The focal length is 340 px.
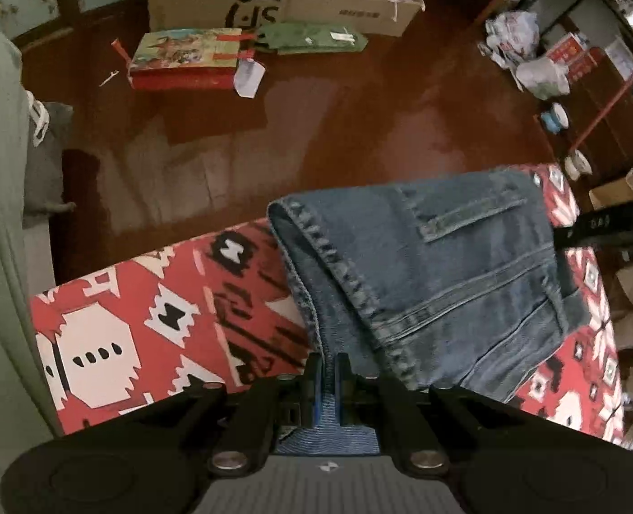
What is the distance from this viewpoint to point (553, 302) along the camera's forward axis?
9.03 inches

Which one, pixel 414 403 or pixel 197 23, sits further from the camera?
pixel 197 23

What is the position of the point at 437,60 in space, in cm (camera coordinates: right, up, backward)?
(48.1, 81.3, -114.2)

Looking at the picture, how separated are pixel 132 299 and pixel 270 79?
2.911 feet

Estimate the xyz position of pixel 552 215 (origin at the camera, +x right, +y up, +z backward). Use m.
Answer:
(0.268, 0.053, -0.314)

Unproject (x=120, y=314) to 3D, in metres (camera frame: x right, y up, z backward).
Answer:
(-0.120, -0.033, -0.178)

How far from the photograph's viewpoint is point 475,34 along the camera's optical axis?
1336 mm

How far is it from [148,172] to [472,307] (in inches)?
30.39

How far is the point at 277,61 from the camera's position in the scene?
0.906m

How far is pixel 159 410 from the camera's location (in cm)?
7.1

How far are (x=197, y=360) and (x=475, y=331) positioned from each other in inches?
6.98

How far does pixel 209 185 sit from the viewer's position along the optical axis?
0.761 m

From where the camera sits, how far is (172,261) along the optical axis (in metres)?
0.195

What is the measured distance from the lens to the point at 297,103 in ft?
2.909

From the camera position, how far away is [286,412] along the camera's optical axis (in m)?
0.087

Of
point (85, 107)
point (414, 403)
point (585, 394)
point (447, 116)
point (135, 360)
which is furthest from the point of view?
point (447, 116)

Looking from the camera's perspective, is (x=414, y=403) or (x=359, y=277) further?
(x=359, y=277)

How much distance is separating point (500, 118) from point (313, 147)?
863 millimetres

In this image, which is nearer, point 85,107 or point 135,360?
point 135,360

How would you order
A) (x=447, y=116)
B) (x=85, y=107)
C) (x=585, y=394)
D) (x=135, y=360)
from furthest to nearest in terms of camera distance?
(x=447, y=116) > (x=85, y=107) > (x=585, y=394) > (x=135, y=360)

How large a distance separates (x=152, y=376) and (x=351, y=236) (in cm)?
14.3

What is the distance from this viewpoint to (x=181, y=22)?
0.768m

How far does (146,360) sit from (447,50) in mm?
1557
